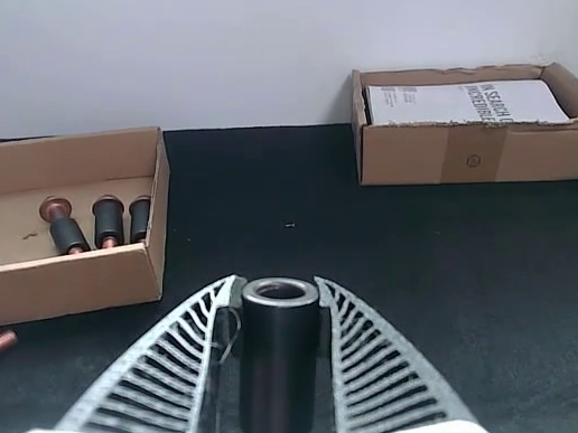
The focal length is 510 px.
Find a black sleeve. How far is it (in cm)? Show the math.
Location: (279, 361)
Edge pixels: (240, 359), (316, 363)
Size in the image = √((316 - 240)² + (363 - 359)²) = 76 px
True size ≈ 1.9 cm
Depth = focal length · true size / size in the image = 510 · 1.9 / 76 = 12.8 cm
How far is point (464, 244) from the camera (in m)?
0.34
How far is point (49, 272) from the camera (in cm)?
28.4
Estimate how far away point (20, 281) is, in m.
0.28
